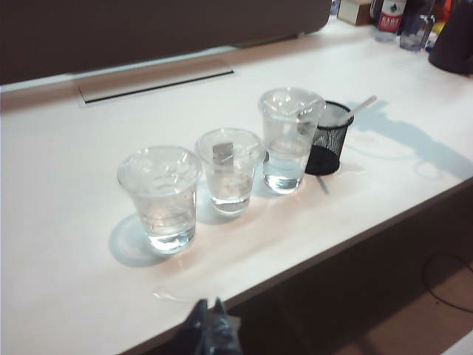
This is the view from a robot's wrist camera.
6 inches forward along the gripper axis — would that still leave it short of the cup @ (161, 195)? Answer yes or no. yes
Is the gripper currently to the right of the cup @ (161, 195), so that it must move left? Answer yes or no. yes
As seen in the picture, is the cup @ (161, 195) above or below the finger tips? above
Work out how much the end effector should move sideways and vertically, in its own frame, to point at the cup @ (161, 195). 3.2 inches left and 4.4 inches down
